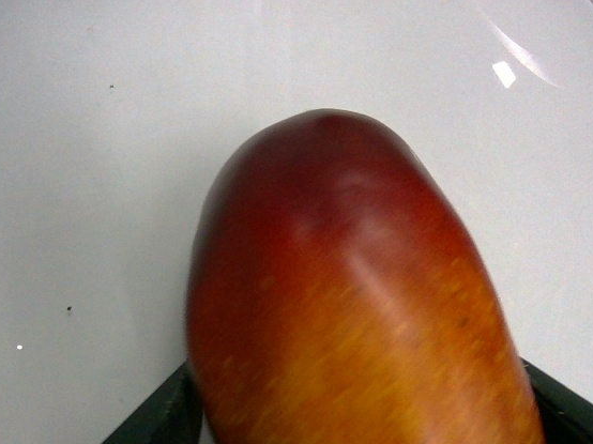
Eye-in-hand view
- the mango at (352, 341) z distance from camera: 62 millimetres
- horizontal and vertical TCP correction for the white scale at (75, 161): left 74 millimetres; up 35 millimetres
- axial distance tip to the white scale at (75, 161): 45 millimetres
